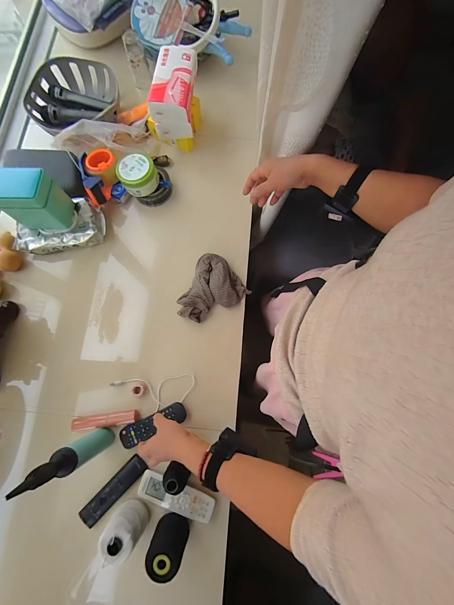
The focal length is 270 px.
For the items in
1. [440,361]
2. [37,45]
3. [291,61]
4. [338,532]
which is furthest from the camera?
[37,45]

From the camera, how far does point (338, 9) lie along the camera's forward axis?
312 millimetres

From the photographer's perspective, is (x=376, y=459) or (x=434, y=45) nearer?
(x=376, y=459)

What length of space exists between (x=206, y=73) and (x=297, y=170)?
0.609m

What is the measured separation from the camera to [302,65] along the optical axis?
396 mm

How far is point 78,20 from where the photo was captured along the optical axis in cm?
79.5

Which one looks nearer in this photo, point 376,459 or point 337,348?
point 376,459

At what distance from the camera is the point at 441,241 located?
0.691 feet

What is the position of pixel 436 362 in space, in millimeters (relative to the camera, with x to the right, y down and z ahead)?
(140, 40, 179)

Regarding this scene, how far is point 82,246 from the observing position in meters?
0.687

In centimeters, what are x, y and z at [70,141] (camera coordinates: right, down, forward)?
(-41.0, -42.3, 70.3)

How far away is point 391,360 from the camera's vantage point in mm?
203

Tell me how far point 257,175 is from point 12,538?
1.278m

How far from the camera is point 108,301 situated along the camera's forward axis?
1.622 metres

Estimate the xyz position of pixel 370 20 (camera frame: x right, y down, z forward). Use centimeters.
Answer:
(16.2, -31.9, 30.2)

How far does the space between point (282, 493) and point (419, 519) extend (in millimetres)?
225

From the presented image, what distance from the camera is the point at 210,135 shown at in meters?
0.781

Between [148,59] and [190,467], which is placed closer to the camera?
[190,467]

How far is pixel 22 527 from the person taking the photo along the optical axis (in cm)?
88.5

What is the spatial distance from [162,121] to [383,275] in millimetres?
657

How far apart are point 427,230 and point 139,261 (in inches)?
68.23

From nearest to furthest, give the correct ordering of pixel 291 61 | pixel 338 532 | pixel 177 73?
pixel 338 532 → pixel 291 61 → pixel 177 73

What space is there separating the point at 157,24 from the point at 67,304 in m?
1.030
